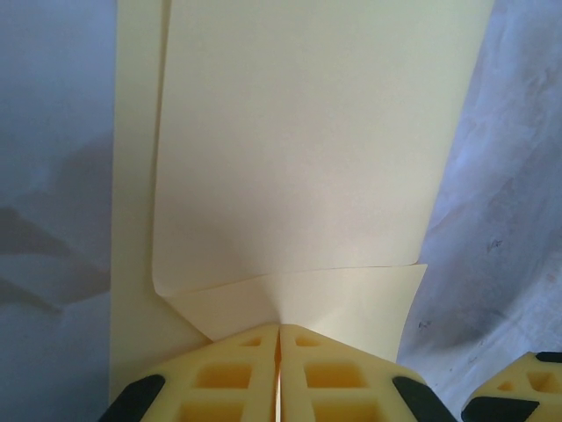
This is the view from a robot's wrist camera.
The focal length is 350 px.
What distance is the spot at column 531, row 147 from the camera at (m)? 0.148
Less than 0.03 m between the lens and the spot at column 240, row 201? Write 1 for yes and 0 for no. 0
